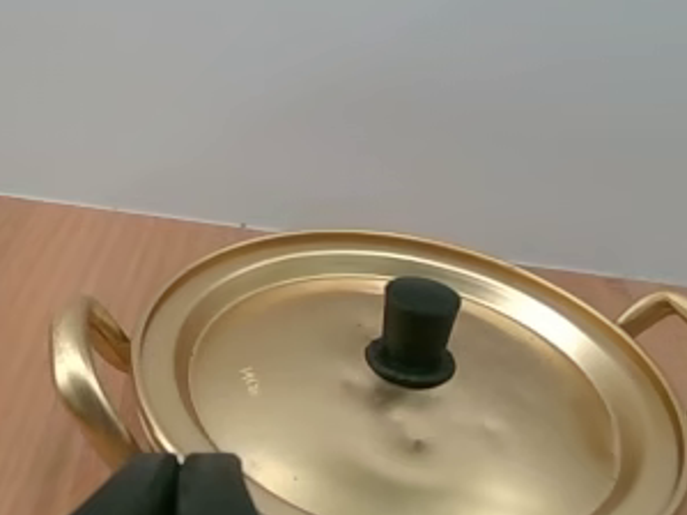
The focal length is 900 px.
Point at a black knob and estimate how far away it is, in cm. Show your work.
Location: (412, 334)
Edge pixels: (409, 386), (417, 276)
Size in pixels = sqrt((417 - 409)^2 + (386 - 276)^2) = 110 px
True size: about 3.2 cm
Depth = focal length * true size / size in pixels = 900 * 3.2 / 110 = 26.2 cm
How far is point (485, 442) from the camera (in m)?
0.247
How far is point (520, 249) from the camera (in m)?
0.497
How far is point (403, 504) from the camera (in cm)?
22.5
